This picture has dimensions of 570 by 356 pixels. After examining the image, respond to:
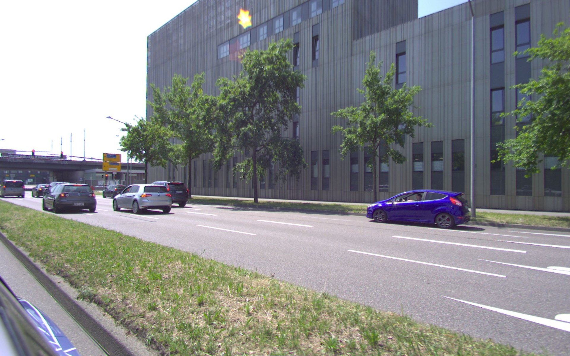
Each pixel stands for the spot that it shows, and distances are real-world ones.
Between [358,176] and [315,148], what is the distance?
5217 millimetres

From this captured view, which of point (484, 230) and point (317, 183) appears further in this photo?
point (317, 183)

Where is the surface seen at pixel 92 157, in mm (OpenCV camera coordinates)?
(-27760, -2856, 43777)

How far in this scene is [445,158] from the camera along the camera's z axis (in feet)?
68.1

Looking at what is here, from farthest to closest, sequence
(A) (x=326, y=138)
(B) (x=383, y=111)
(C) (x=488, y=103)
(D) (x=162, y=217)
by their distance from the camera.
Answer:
(A) (x=326, y=138) > (C) (x=488, y=103) > (B) (x=383, y=111) > (D) (x=162, y=217)

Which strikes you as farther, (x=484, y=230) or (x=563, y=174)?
(x=563, y=174)

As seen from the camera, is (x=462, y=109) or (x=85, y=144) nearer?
(x=462, y=109)

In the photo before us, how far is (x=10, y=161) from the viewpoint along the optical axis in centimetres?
6677

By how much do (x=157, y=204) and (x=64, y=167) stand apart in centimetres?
7800

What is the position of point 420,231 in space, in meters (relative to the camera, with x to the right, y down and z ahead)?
(4.76, 1.81, 10.05)

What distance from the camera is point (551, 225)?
11104 millimetres

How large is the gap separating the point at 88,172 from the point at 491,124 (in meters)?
81.9

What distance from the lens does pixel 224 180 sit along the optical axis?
37.2 m

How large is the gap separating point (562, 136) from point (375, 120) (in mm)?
7536

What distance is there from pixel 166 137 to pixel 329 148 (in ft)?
55.8

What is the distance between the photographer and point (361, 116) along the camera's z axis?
16.7 m

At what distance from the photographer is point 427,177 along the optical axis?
21501 mm

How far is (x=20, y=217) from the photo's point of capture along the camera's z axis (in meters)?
11.1

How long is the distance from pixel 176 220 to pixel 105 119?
1333 inches

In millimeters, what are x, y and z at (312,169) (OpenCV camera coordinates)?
(3039, -729, 28472)

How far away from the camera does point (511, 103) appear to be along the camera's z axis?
18.4 m

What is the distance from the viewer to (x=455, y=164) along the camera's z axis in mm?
20585

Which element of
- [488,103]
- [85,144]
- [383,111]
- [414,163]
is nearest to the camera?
[383,111]
